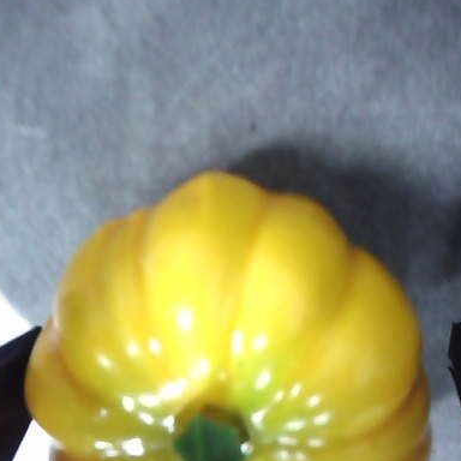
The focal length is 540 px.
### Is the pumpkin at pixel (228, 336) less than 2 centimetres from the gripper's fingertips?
no

